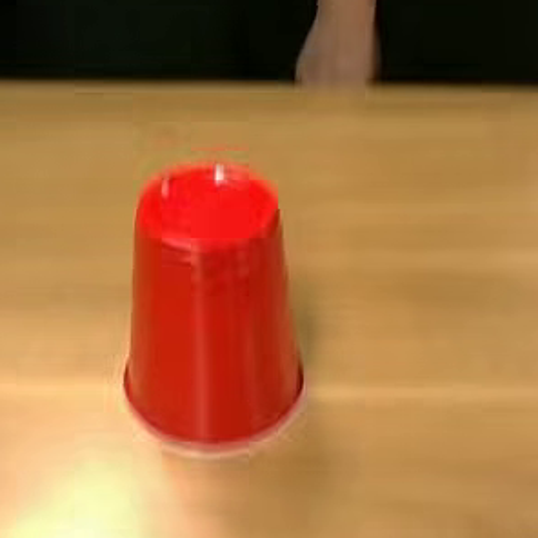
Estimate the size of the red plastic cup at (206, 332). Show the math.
True span ≈ 13.5 cm
Edges: (183, 167), (223, 450)
Apparent span = √((223 - 183)² + (450 - 167)²) = 286 px
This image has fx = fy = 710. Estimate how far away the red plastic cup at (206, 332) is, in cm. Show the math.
Distance from the camera = focal length × true span / apparent span = 710 × 13.5 / 286 = 33.5 cm
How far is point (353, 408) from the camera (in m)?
0.361
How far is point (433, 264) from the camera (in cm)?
45.4
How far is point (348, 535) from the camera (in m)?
0.306
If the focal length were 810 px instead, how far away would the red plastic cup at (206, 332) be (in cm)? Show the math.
Distance from the camera = focal length × true span / apparent span = 810 × 13.5 / 286 = 38.2 cm
